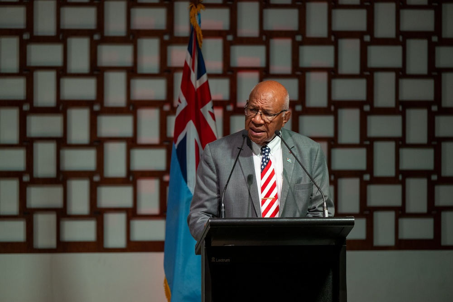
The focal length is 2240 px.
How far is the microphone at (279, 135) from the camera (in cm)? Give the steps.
Edges: (278, 130), (328, 216)
Actual span across the view ≈ 41.1 cm
Span in the image = sqrt((328 - 278)^2 + (216 - 130)^2) = 99 px
Distance = focal length * actual span / span in the image = 2240 * 41.1 / 99 = 929.9 cm
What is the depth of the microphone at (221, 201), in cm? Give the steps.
Edges: (243, 131), (220, 217)
Actual span across the view ≈ 36.8 cm
Span in the image = sqrt((243 - 220)^2 + (217 - 131)^2) = 89 px
Distance = focal length * actual span / span in the image = 2240 * 36.8 / 89 = 926.2 cm
